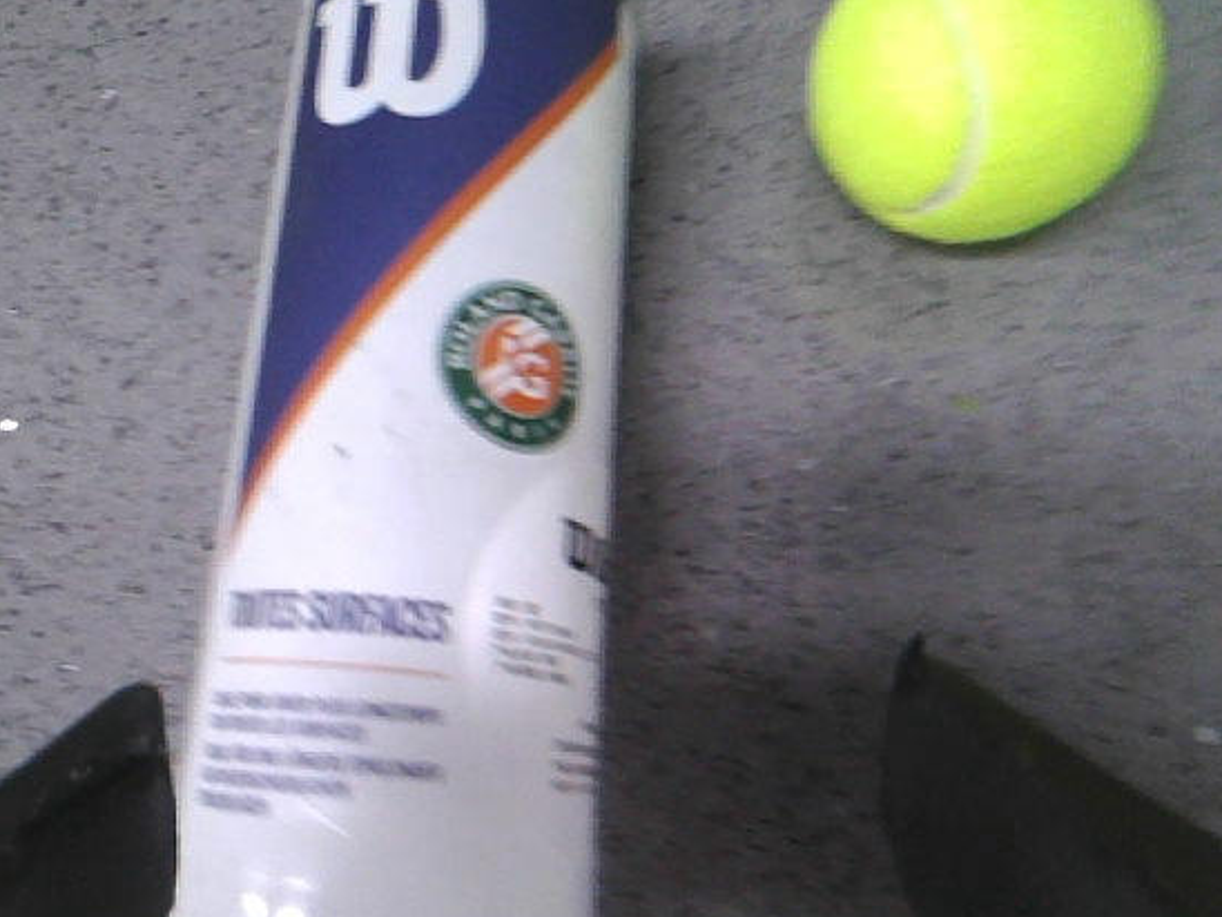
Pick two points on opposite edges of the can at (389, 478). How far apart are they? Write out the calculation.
True span ≈ 6.8 cm
Edges: (232, 471), (609, 488)
Apparent span = √((609 - 232)² + (488 - 471)²) = 377 px
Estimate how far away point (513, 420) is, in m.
0.187
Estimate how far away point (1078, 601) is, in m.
0.231
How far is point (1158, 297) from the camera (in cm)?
24.7
